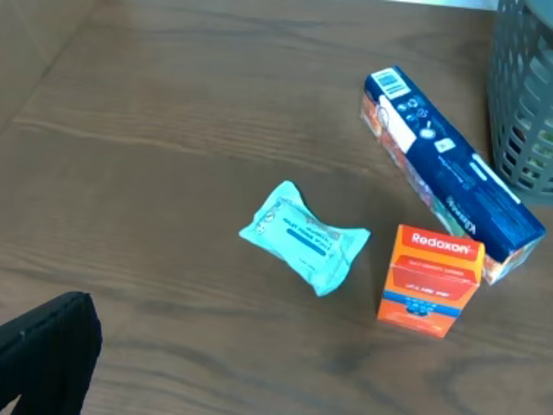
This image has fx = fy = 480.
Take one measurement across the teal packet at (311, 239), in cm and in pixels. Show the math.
Physical span ≈ 12.0 cm
Edges: (264, 203), (349, 268)
Apparent span = sqrt((349 - 264)^2 + (268 - 203)^2) = 107 px
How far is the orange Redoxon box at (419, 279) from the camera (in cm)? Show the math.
Physical span ≈ 6.7 cm
Edges: (389, 272), (475, 292)
Apparent span = sqrt((475 - 389)^2 + (292 - 272)^2) = 88 px
Depth = focal length * physical span / apparent span = 480 * 6.7 / 88 = 36.5 cm
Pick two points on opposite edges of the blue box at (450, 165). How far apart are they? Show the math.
Physical span ≈ 7.9 cm
Edges: (416, 192), (472, 148)
Apparent span = sqrt((472 - 416)^2 + (192 - 148)^2) = 71 px
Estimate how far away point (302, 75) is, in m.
0.69
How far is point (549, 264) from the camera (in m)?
0.51
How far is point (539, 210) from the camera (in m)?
0.55
